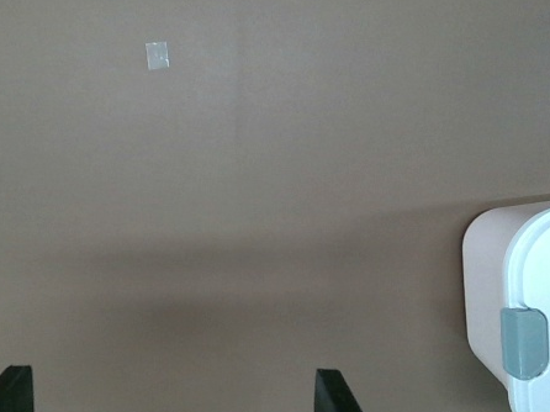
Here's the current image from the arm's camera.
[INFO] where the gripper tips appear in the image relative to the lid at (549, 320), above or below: below
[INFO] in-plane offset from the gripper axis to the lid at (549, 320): 32 cm right, then 7 cm down
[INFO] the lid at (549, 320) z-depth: 43 cm
